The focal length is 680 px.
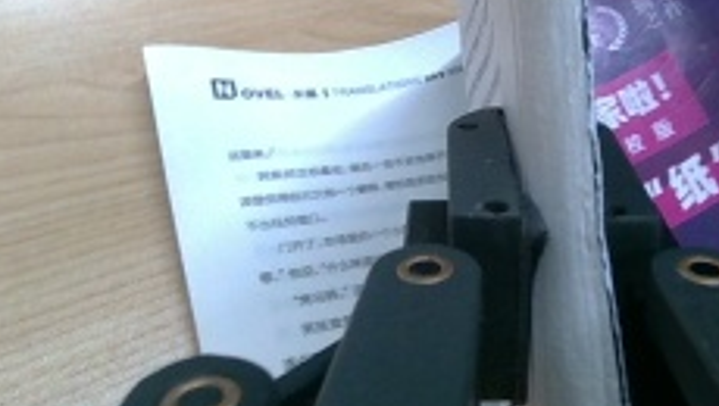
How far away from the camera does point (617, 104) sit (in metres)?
0.164

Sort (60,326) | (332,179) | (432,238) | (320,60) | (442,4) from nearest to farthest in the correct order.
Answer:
(432,238)
(60,326)
(332,179)
(320,60)
(442,4)

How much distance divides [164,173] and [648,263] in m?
0.128

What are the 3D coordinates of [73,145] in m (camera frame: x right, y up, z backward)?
(-0.066, 0.014, -0.173)

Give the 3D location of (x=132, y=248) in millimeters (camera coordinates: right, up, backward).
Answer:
(-48, -10, -159)

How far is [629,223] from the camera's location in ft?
0.256

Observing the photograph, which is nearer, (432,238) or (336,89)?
(432,238)

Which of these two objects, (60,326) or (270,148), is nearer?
(60,326)

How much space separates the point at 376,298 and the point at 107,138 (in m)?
0.123

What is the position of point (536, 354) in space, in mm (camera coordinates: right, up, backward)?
(23, -19, -85)

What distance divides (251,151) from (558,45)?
0.114 m

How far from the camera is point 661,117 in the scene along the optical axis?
160mm

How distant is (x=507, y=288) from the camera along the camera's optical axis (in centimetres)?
8.2

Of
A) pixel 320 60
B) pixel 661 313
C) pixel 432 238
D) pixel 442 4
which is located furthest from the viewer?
pixel 442 4

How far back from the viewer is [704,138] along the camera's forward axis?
0.510 ft

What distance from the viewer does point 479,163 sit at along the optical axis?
3.75 inches

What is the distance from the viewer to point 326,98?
198 mm

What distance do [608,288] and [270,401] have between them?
0.038 meters

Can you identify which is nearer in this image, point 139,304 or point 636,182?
point 636,182

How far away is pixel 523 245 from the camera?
0.082 m

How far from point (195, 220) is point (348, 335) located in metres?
0.106

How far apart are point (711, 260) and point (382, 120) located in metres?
0.133

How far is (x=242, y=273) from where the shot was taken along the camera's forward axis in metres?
0.161
